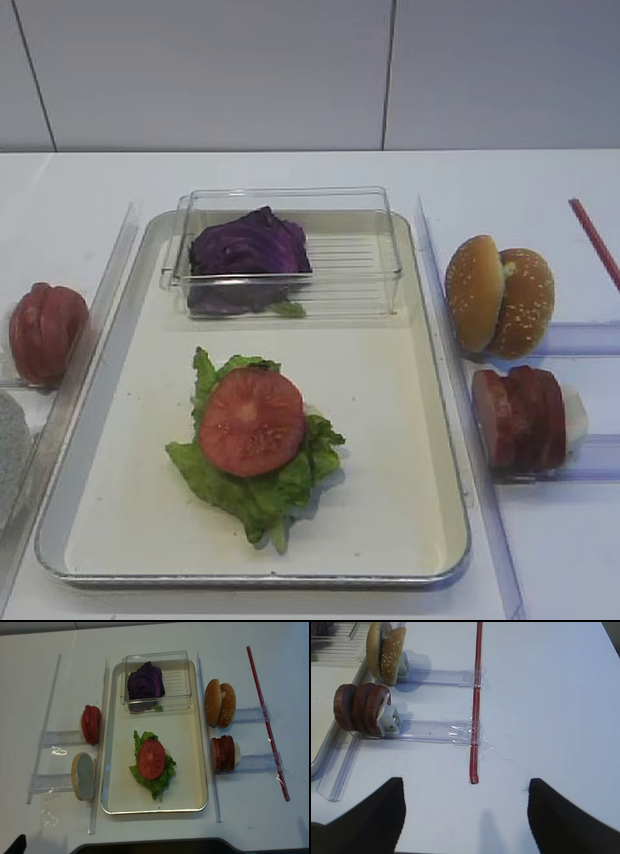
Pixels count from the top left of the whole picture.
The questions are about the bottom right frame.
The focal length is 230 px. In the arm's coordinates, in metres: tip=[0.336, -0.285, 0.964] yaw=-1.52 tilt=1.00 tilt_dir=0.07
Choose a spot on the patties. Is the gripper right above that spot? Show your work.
Patties: at (360, 707)
Where the gripper would land: (469, 850)
Offset right in the image ≈ -0.128 m
Offset up in the image ≈ 0.143 m
Image right, in the arm's axes = (cos(yaw), sin(yaw)) = (cos(-1.52), sin(-1.52)) = (0.051, -0.999)
Image up, in the arm's axes = (-sin(yaw), cos(yaw)) = (0.999, 0.051)
Move = offset right · image right + offset up · image up = -0.128 · (0.051, -0.999) + 0.143 · (0.999, 0.051) = (0.136, 0.135) m
Target = tip + move = (0.336, -0.285) + (0.136, 0.135) = (0.472, -0.150) m
Distance to move = √(0.136² + 0.135²) = 0.192 m
Lined up (within 0.02 m)? 0.192 ≥ 0.02, so no
